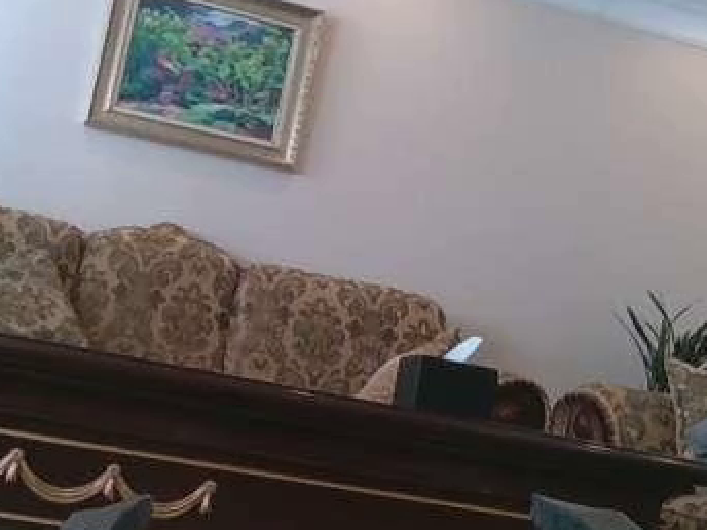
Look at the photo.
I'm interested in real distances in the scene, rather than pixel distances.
- Find the distance between the spot at column 134, row 128 and the spot at column 381, row 344.
- 1.22 m
- the spot at column 594, row 239 further than 4 m from cam
(yes/no)
- No
- What's the range from the camera to the spot at column 375, row 21?
- 3.28 m
- Length of the straight line joining the spot at column 656, row 313 and the spot at column 449, row 66?
- 1.32 m
